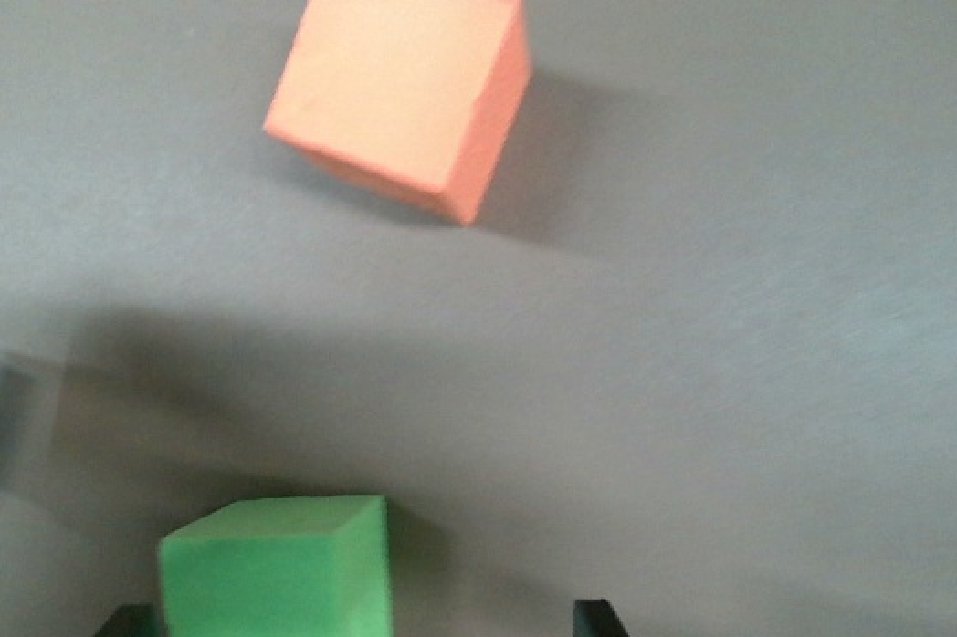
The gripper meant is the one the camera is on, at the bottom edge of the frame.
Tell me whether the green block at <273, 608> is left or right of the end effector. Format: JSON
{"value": "left"}
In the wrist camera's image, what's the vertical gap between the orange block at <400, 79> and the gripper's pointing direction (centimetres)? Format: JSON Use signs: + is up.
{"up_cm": 13.4}
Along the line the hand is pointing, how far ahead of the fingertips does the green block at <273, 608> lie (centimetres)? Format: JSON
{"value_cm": 4.1}
